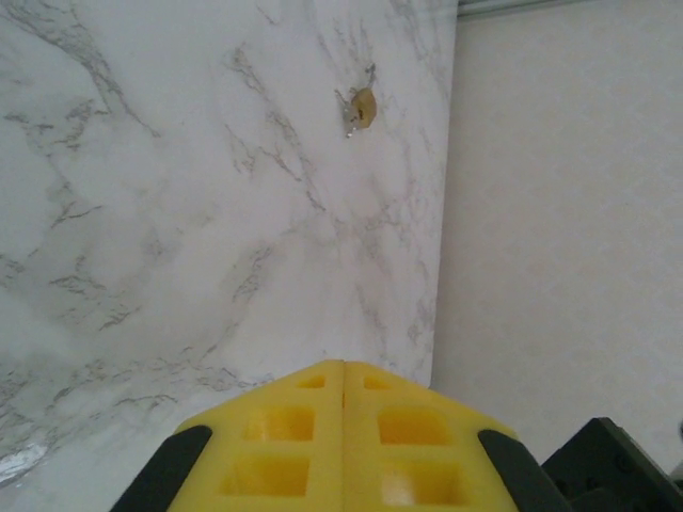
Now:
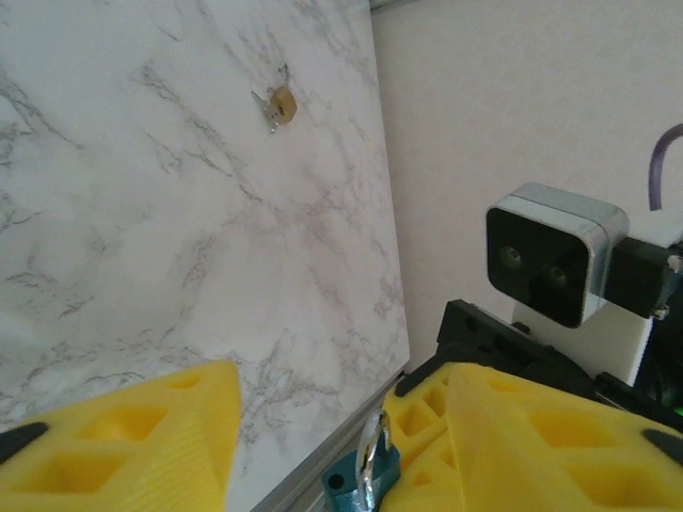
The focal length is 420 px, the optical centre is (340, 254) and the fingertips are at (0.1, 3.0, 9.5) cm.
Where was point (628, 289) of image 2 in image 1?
out of view
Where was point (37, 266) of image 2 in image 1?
[87, 268]
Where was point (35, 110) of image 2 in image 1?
[116, 86]
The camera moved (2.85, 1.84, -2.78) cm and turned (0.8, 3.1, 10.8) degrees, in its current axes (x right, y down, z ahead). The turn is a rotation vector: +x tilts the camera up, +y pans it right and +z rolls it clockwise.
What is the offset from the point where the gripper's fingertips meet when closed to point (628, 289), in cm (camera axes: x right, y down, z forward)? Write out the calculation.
Match in image 1: out of view, so can't triangulate
Estimated depth ~ 13.5 cm
Right of the camera ~ 9.4 cm
Down from the camera ~ 1.2 cm
Offset = (right, down, depth) - fingertips = (9.4, 1.2, 13.5) - (0.1, 3.0, 9.5) = (9.3, -1.8, 4.0) cm
Between the fingers? no
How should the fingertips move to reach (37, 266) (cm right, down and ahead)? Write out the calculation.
Match in image 1: (87, 268)
Lens distortion: small
Corrected for the turn = (87, 268) rotated by (-0.8, -3.1, -10.8) degrees = (63, 326)
Disparity in y = 326 - 266 = 60 px
Pixels from centre = 326 - 254 = 72 px
Depth = (focal length * move down - pixels from centre * move ahead) / disparity = (420 * 1.84 - 72 * (-2.78)) / 60 = (772.8 - (-200.16)) / 60 = 972.96 / 60 = 16.2 cm
Right of the camera = (x - centre x) * depth / focal length = (37 - 340) * 16.2 / 420 = -11.7 cm
Down from the camera = (y - centre y) * depth / focal length = (266 - 254) * 16.2 / 420 = 0.5 cm
Offset = (right, down, depth) - fingertips = (-11.7, 0.5, 16.2) - (0.1, 3.0, 9.5) = (-11.8, -2.5, 6.7) cm
Between the fingers? no
